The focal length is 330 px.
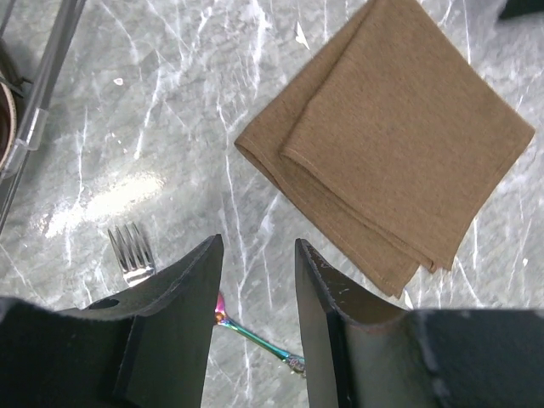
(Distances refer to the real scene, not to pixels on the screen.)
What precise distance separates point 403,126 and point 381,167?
5.3 centimetres

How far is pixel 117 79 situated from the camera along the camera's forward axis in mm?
281

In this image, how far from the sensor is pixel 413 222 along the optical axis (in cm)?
36.1

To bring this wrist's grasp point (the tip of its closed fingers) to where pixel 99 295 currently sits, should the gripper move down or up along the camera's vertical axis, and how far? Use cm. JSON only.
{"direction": "down", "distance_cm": 5.7}

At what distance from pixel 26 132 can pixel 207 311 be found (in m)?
0.144

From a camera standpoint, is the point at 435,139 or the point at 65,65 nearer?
the point at 65,65

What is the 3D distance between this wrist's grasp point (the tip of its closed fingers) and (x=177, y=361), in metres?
0.072

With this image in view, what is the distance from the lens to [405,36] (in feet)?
1.186

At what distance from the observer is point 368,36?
1.140 ft

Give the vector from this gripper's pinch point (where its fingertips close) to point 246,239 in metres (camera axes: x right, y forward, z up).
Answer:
(-0.017, 0.164, -0.013)

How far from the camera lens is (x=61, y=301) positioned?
270 mm

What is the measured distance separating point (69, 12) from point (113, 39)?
0.348 ft

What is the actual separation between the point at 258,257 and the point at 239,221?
40 mm

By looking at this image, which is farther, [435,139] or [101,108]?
[435,139]

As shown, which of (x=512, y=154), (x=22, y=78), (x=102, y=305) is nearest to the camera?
(x=102, y=305)

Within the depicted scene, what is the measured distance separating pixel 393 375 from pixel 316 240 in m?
0.296

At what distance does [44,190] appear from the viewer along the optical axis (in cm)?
26.6

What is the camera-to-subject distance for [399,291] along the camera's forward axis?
0.361 m

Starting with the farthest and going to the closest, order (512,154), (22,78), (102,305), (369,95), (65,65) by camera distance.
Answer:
1. (512,154)
2. (369,95)
3. (65,65)
4. (22,78)
5. (102,305)

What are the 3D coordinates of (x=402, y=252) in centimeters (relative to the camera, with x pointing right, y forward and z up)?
(14.2, 35.8, -4.9)

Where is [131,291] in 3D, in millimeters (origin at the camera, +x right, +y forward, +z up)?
(-36, 86, -22)

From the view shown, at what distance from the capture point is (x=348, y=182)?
1.121 feet

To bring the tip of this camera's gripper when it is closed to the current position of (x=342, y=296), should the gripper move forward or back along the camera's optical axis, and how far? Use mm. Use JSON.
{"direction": "back", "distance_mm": 66}

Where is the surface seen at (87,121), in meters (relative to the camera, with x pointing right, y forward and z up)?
(-0.153, 0.274, 0.070)

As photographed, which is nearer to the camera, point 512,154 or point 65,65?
point 65,65

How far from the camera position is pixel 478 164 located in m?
0.388

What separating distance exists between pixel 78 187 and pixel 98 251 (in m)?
0.055
